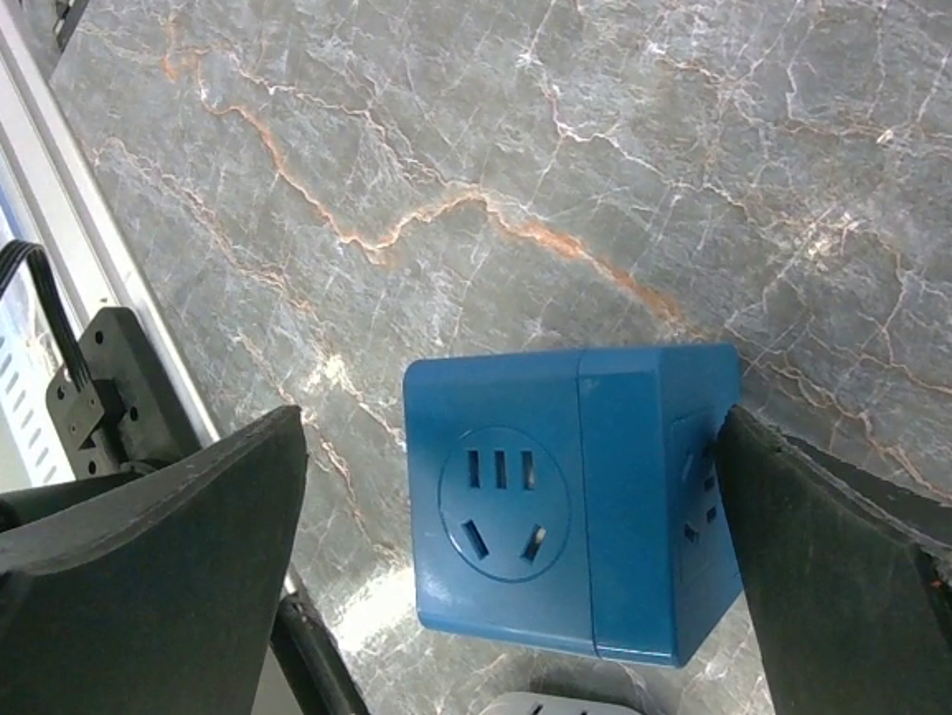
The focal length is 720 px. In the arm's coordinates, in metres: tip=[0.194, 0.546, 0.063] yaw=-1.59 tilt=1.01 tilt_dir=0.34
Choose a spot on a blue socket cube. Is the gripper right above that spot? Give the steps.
Blue socket cube: at (573, 501)
Where the gripper would land: (510, 419)
Offset right in the image: about 0.017 m
Offset up in the image: about -0.015 m
Image right, in the arm's axes = (cos(yaw), sin(yaw)) = (cos(-1.59), sin(-1.59)) = (-0.019, -1.000)
Image up, in the arm's axes = (-sin(yaw), cos(yaw)) = (1.000, -0.019)
Move = offset right * image right + offset up * image up = 0.017 * (-0.019, -1.000) + (-0.015) * (1.000, -0.019) = (-0.015, -0.017) m
Goal = tip + move = (0.194, 0.546) + (-0.015, -0.017) = (0.179, 0.529) m
Distance to move = sqrt((-0.015)^2 + (-0.017)^2) = 0.023 m
Lined up (within 0.02 m)? 0.023 >= 0.02, so no
